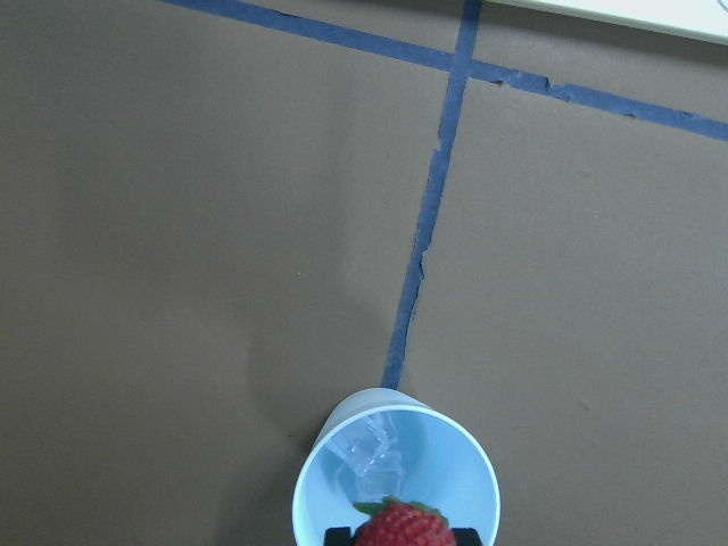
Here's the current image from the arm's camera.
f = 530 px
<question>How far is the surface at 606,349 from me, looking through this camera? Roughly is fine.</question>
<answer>Roughly 287 mm</answer>
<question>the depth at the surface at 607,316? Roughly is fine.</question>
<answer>Roughly 287 mm</answer>
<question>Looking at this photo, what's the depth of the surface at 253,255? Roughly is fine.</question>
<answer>Roughly 274 mm</answer>
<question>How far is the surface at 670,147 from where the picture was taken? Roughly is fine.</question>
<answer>Roughly 289 mm</answer>
